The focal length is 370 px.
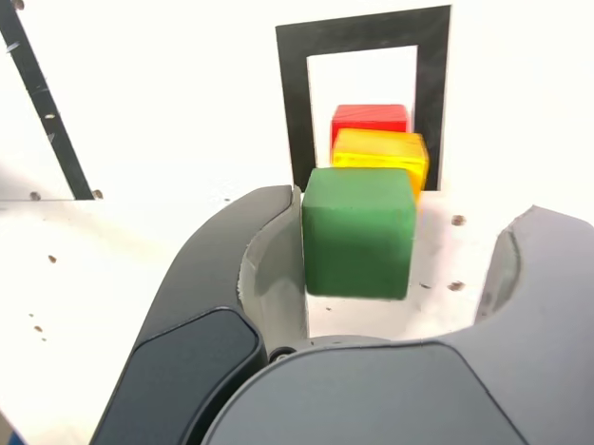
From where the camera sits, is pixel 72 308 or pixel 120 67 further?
pixel 72 308

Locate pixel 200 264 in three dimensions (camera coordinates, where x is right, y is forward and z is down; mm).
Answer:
(-22, 86, 10)

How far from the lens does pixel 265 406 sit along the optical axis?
0.054 meters

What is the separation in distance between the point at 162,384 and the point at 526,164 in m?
0.236

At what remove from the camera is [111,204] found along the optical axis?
11.85 inches

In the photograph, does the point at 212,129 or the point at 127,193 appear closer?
the point at 212,129

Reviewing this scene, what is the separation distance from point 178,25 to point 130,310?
0.263 m

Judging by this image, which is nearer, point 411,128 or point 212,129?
point 411,128

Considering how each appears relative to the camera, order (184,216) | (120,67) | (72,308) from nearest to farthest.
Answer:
(120,67) < (184,216) < (72,308)

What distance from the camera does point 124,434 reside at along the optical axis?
0.056 m

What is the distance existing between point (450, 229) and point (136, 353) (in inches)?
9.03

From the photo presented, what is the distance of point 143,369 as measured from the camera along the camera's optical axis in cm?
6.5

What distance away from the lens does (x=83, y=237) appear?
0.326m

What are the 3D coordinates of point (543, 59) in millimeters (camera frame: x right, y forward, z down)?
(131, 196, -87)

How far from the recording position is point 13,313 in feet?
1.318

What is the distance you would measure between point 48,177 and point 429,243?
0.994ft

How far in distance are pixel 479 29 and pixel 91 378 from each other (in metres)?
0.507

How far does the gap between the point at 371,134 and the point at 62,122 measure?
0.761ft

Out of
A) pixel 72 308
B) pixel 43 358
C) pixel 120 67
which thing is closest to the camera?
pixel 120 67

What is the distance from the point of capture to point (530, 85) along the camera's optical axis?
0.203 m

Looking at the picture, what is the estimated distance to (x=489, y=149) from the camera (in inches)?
8.77

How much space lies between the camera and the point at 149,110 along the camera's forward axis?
25.5cm

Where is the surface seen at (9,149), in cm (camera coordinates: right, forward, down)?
(-23.1, 29.5, -5.8)
